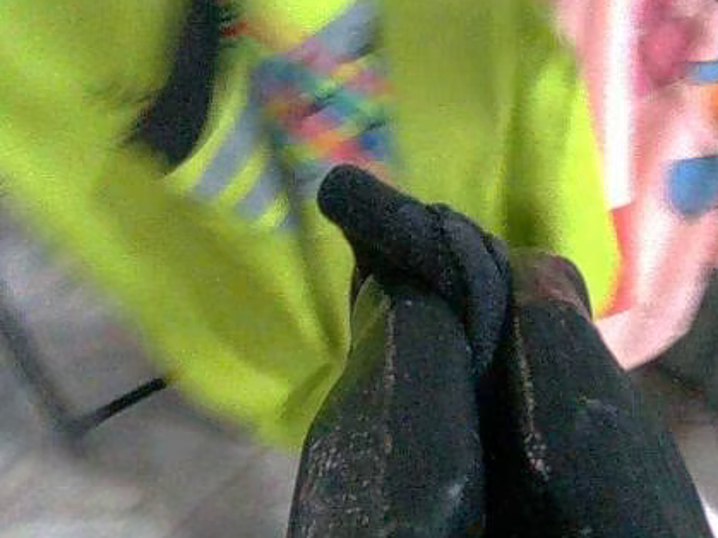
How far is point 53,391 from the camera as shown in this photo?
0.93 meters

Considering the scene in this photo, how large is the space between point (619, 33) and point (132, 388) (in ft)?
2.40

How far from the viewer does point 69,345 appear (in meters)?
0.98

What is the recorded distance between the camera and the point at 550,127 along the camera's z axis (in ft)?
1.36

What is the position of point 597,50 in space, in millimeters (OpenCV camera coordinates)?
(174, -160, 493)

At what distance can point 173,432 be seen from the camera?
896 mm

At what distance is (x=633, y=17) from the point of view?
489 mm

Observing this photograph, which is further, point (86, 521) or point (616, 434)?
point (86, 521)

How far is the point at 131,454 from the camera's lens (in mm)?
880

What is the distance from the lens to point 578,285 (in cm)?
7.9

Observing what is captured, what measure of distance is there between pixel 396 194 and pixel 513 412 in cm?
3.0

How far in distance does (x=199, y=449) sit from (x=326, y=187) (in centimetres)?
84.9

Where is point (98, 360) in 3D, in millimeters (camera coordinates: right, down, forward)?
(-342, 120, 962)

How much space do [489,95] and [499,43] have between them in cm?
3.1

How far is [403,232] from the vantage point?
77mm

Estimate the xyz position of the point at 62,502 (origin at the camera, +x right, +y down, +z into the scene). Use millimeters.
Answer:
(-339, 268, 846)

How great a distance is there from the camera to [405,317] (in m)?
0.07

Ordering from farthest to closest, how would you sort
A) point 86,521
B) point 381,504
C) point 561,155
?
point 86,521 → point 561,155 → point 381,504

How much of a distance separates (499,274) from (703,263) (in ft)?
1.94

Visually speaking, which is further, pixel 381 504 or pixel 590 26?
pixel 590 26

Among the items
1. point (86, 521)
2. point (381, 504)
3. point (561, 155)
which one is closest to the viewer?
point (381, 504)

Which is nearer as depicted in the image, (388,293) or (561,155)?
(388,293)

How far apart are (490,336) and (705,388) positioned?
2.987 feet
